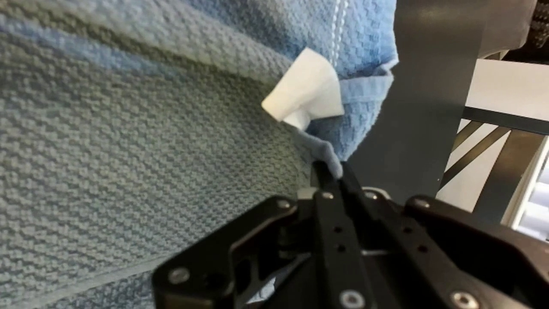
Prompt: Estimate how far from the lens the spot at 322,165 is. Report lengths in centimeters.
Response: 16.3

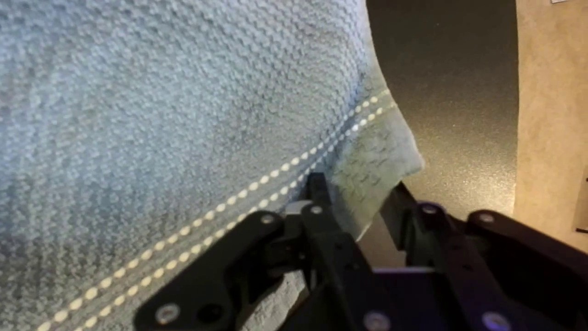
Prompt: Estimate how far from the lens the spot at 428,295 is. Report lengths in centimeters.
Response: 8.7

